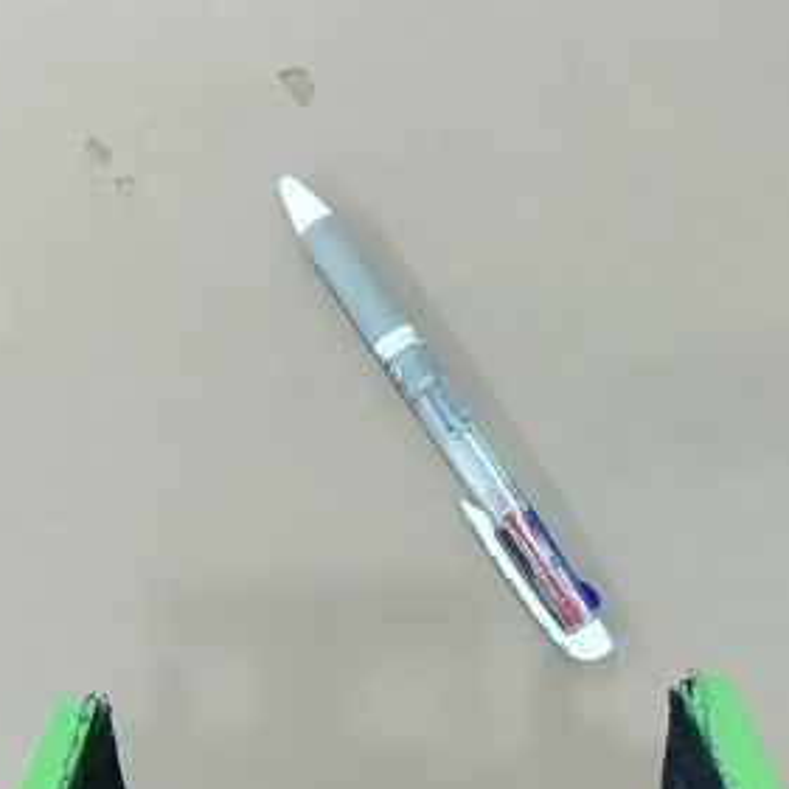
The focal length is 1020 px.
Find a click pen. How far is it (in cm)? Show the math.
Location: (442, 416)
Edges: (278, 187), (600, 657)
Size in the image = sqrt((600 - 278)^2 + (657 - 187)^2) = 570 px
True size ≈ 14.0 cm
Distance from the camera = focal length * true size / size in the image = 1020 * 14.0 / 570 = 25.1 cm
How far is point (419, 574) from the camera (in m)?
0.24
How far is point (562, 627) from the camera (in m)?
0.23
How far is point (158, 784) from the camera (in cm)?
24.6
